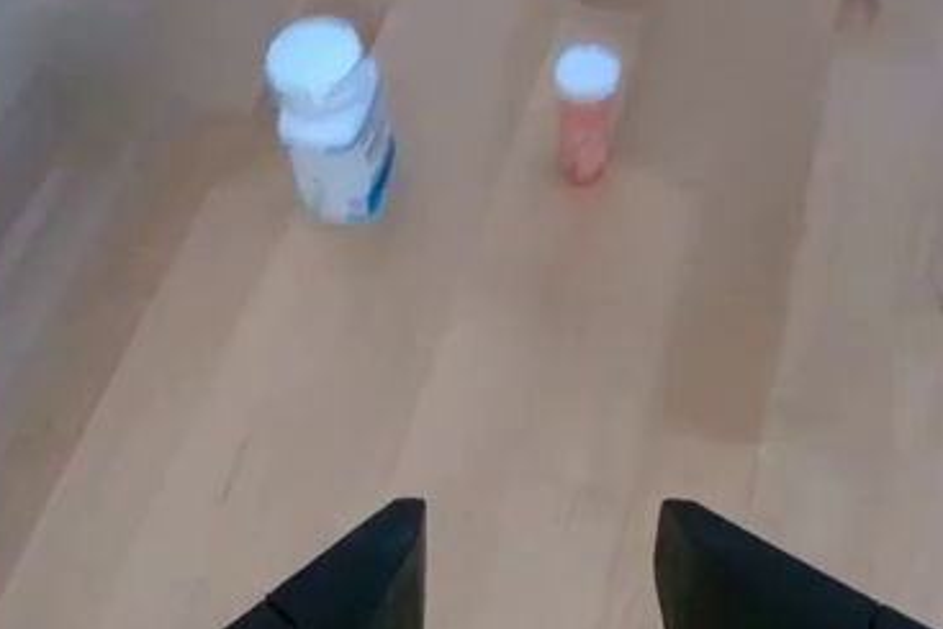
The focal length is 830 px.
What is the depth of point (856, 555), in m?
0.317
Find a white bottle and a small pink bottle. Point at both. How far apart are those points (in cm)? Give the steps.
White bottle: pixel (317, 65), depth: about 33.4 cm
Small pink bottle: pixel (587, 65), depth: about 35.2 cm
Gap across the image: about 11.2 cm
Depth gap = 35.2 - 33.4 = 1.8 cm
Distance = sqrt(gap across the image^2 + depth gap^2) = sqrt(11.2^2 + 1.8^2) = 11.3 cm
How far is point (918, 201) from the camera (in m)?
0.378
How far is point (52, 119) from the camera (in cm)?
45.2
